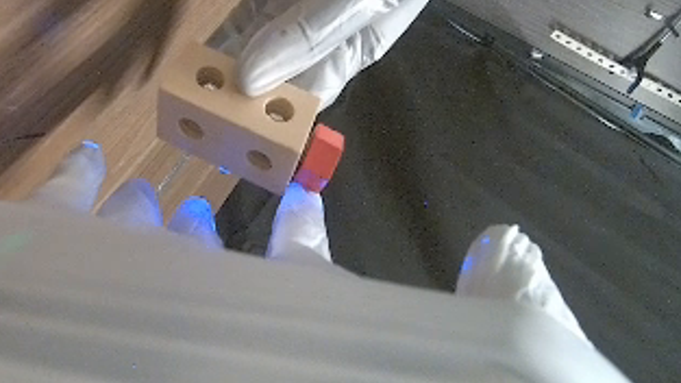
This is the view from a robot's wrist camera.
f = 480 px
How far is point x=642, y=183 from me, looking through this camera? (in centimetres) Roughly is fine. 110
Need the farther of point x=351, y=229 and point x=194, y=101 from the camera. point x=351, y=229
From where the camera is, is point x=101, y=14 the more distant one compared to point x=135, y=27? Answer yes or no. no
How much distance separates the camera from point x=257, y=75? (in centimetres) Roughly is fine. 21
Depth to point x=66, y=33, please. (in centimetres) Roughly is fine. 20
